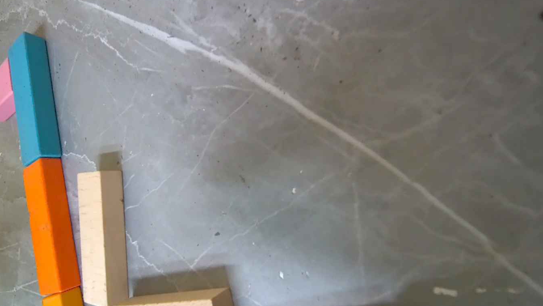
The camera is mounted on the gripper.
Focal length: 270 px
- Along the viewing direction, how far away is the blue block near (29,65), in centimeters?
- About 20.3 cm.
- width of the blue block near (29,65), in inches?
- About 1.2 in.
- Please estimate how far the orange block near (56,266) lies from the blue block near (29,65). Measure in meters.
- About 0.139 m.
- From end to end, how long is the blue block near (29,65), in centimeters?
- About 9.1 cm.
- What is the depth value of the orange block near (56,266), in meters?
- About 0.190 m.
